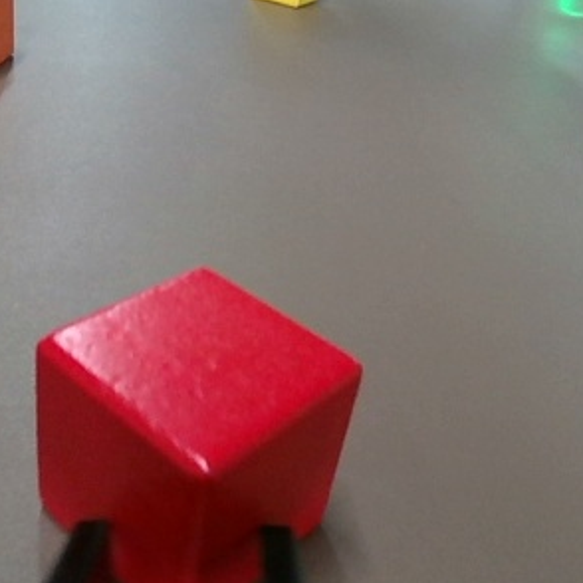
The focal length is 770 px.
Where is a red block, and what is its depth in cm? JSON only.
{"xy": [193, 409], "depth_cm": 13.7}
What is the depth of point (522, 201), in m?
0.370
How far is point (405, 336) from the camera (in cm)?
25.7
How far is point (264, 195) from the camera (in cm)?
33.5
